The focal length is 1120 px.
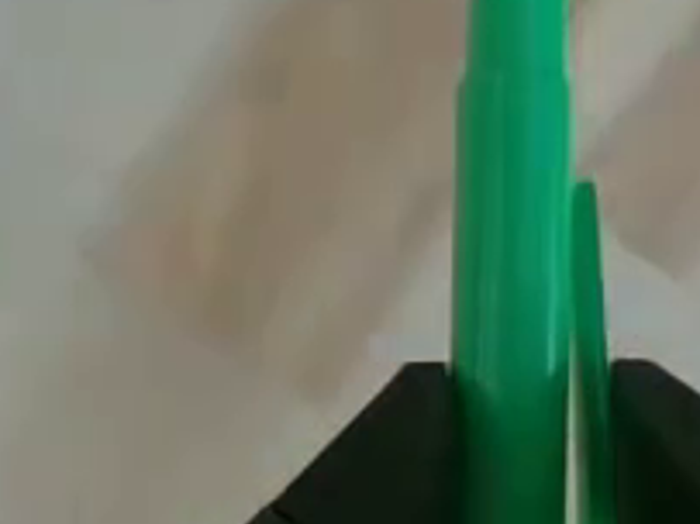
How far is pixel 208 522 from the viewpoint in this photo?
0.16 metres

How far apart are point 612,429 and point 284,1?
0.09 m

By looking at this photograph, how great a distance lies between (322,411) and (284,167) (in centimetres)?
3.6

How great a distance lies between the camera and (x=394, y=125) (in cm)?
17.0

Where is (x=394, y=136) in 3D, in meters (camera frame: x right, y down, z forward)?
(0.007, -0.019, 0.170)

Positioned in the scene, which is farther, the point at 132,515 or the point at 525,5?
the point at 132,515

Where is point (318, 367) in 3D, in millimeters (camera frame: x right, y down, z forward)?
(-4, 15, 167)

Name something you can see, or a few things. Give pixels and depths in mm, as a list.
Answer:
- green pen [522,136]: 113 mm

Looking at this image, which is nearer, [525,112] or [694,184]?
[525,112]

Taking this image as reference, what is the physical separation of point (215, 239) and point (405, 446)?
8.3 cm

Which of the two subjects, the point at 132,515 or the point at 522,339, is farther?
the point at 132,515

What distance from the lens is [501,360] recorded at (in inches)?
4.13

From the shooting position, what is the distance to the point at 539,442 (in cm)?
10.3

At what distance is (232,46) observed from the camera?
0.536ft

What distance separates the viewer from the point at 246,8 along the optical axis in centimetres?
16.4

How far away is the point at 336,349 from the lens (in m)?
0.17

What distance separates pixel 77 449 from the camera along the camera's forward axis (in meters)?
0.16

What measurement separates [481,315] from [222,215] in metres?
0.06
